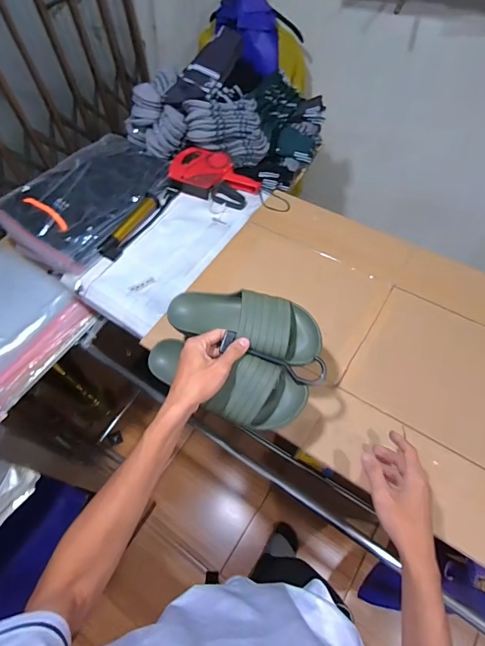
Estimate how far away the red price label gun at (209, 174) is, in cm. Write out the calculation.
Opposite edges: (169, 162), (260, 191)
True span: about 23.5 cm
Span in pixels = sqrt((260 - 169)^2 + (191 - 162)^2) = 96 px
Focal length: about 380 px
Depth = focal length * true span / span in pixels = 380 * 23.5 / 96 = 93.0 cm
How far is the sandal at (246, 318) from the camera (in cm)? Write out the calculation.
Opposite edges: (170, 302), (321, 348)
True span: about 25.2 cm
Span in pixels = sqrt((321 - 170)^2 + (348 - 302)^2) = 158 px
Depth = focal length * true span / span in pixels = 380 * 25.2 / 158 = 60.6 cm
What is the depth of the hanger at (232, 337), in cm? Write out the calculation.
Opposite edges: (219, 343), (326, 375)
True span: about 16.6 cm
Span in pixels = sqrt((326 - 219)^2 + (375 - 343)^2) = 112 px
Depth = focal length * true span / span in pixels = 380 * 16.6 / 112 = 56.3 cm
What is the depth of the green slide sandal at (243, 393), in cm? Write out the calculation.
Opposite edges: (151, 349), (302, 411)
True span: about 25.0 cm
Span in pixels = sqrt((302 - 151)^2 + (411 - 349)^2) = 163 px
Depth = focal length * true span / span in pixels = 380 * 25.0 / 163 = 58.3 cm
